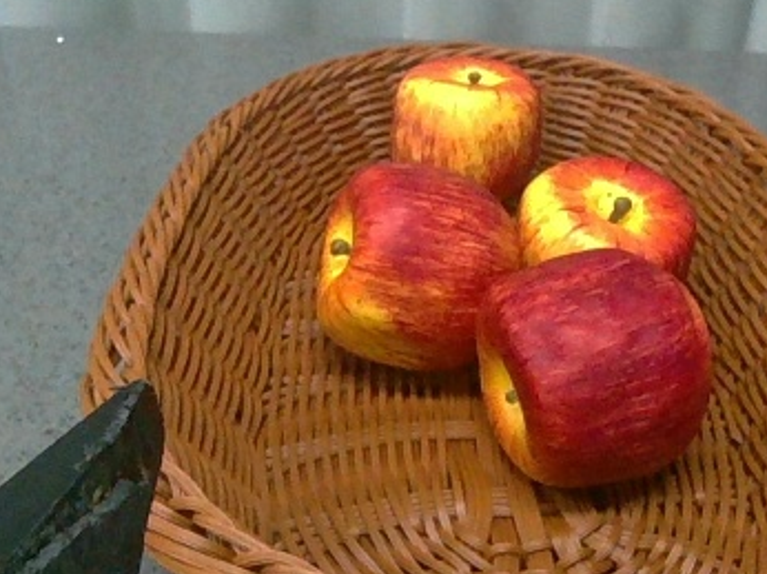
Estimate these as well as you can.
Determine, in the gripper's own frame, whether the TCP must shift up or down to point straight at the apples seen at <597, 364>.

down

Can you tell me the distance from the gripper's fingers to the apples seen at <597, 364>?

about 138 mm

